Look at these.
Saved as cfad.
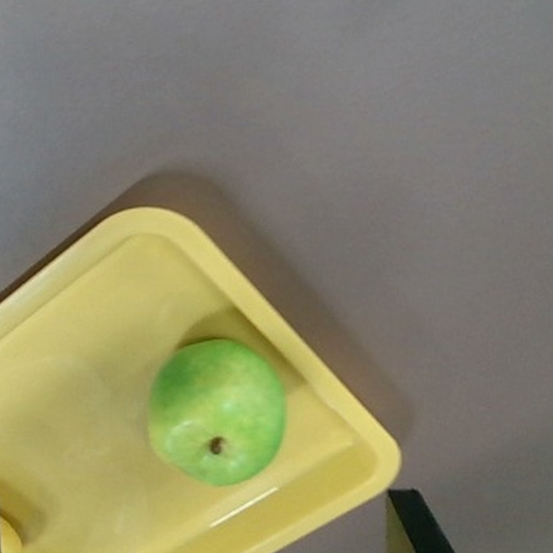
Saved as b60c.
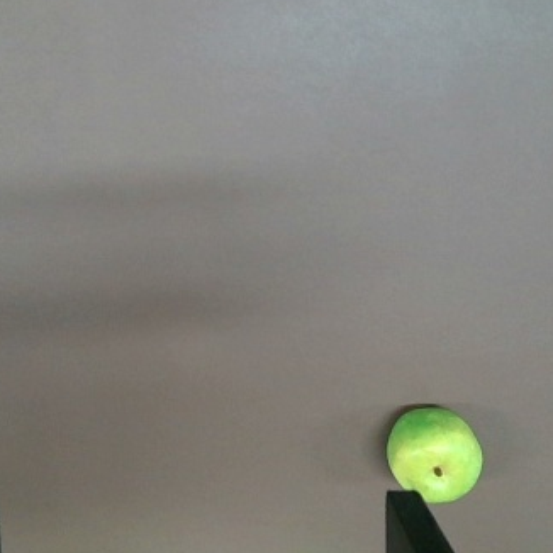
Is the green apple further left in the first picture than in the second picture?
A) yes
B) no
A
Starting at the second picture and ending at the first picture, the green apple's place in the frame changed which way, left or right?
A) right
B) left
B
